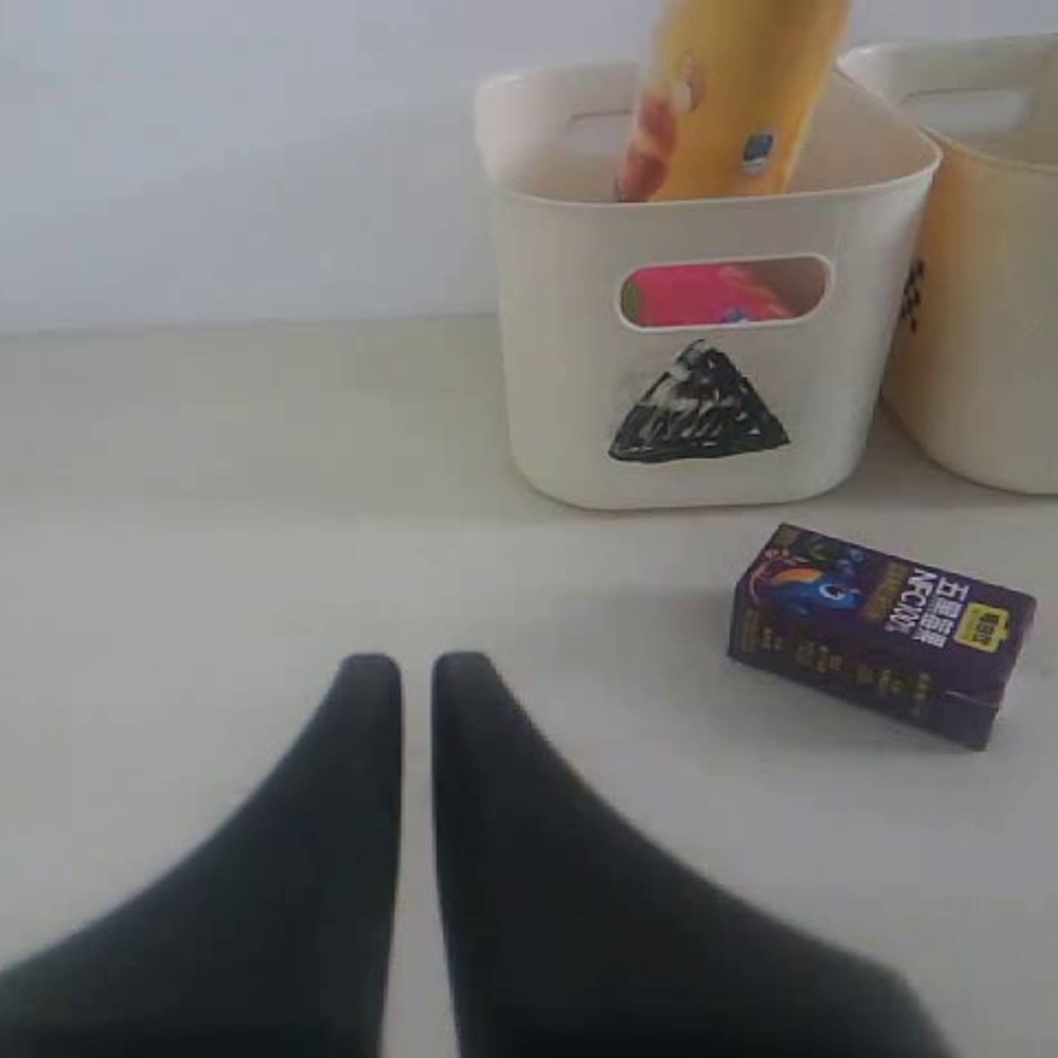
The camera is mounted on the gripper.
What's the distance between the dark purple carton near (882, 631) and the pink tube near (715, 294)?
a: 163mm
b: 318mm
a
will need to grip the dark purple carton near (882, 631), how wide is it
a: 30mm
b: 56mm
b
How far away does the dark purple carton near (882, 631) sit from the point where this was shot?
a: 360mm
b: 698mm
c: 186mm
a
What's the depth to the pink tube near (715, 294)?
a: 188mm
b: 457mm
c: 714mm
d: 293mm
b
